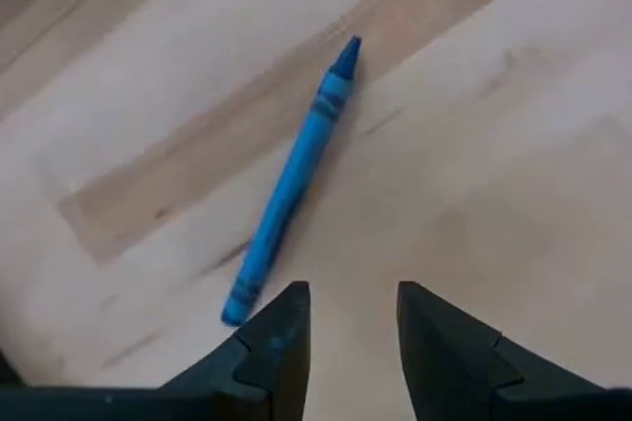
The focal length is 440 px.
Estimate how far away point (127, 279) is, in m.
0.144
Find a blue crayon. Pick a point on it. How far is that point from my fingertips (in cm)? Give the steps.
Where the fingertips would meet: pixel (359, 304), depth: about 11.0 cm
Blue crayon: pixel (288, 184), depth: about 12.8 cm
Forward = object depth - fingertip depth = 12.8 - 11.0 = 1.8 cm
Right of the fingertips: about -1.9 cm
Down from the fingertips: about -3.2 cm
Straight-line distance = sqrt(forward^2 + right^2 + down^2) = sqrt(1.8^2 + (-1.9)^2 + (-3.2)^2) = 4.1 cm
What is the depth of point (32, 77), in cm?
13.7
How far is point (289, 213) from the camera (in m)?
0.132
